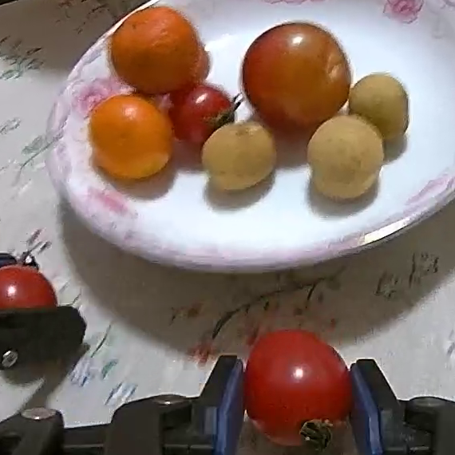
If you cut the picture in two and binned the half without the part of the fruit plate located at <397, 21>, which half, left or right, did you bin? Left
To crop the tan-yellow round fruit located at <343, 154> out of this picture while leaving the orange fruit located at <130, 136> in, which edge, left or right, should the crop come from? Right
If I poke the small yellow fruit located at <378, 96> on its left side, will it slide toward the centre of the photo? No
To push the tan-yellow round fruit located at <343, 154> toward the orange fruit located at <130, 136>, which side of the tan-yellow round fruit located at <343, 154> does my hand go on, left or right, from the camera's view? Right
